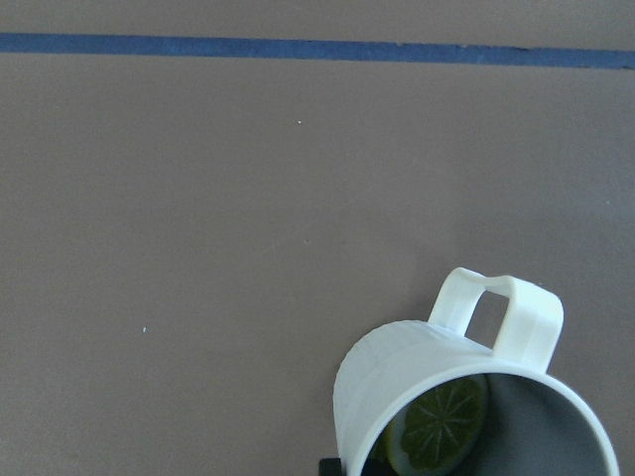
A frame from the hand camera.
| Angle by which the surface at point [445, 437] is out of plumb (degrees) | 74° |
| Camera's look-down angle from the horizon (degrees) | 88° |
